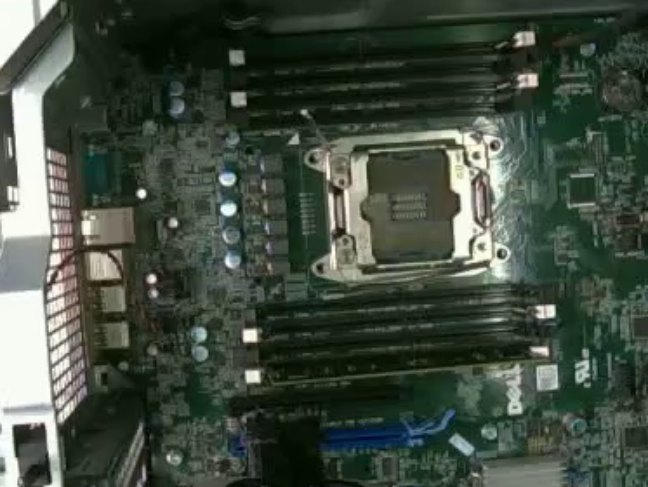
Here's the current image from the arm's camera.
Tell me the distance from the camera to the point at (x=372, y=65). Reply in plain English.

Somewhere near 35.3 centimeters.

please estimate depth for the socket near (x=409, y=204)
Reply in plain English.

It's 35.8 centimeters away.

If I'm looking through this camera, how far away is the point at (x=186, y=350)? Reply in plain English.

34.7 centimeters, roughly.

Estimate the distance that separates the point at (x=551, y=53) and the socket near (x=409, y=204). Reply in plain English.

approx 10.6 centimeters

